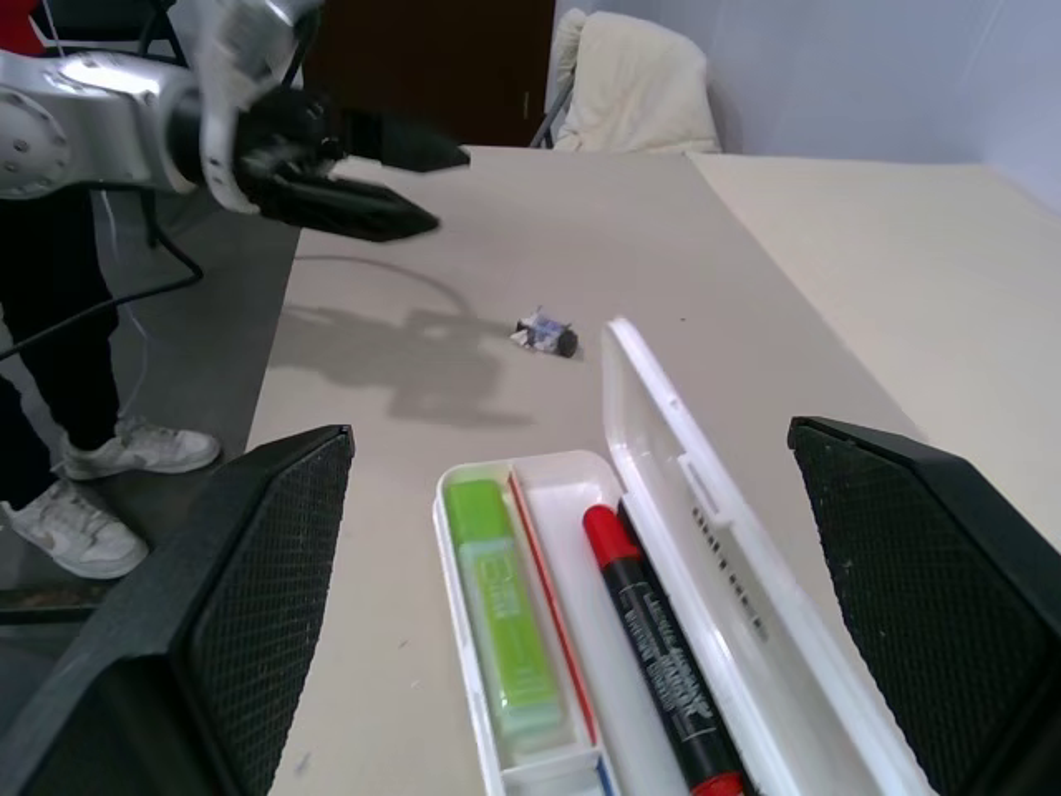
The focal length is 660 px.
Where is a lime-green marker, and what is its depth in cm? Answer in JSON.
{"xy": [521, 684], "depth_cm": 24.4}
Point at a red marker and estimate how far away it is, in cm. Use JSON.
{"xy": [702, 745], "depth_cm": 22.3}
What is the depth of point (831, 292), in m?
0.521
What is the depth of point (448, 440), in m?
0.357
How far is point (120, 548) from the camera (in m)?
0.995
